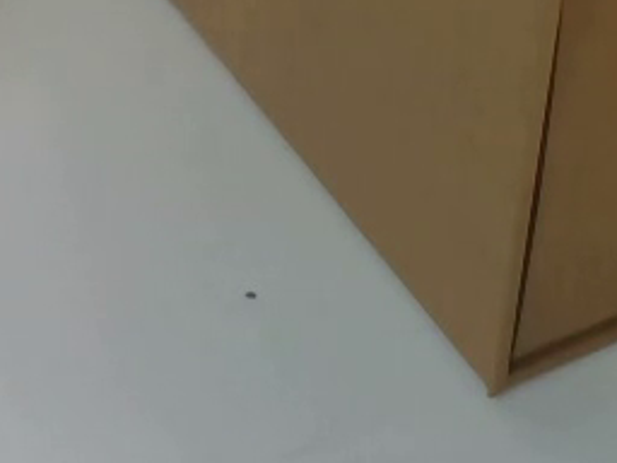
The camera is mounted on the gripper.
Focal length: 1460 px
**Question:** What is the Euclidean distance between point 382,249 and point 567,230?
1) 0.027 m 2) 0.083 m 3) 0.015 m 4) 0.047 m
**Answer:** 2)

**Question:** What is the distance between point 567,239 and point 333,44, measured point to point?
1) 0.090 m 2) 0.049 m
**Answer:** 1)

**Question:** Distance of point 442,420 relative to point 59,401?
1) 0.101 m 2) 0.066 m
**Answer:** 1)

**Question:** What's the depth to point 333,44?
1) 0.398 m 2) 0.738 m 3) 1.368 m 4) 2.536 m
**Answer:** 1)

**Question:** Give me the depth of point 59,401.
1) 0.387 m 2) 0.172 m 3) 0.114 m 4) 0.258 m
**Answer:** 1)

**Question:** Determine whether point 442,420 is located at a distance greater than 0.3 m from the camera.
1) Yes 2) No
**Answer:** 1)

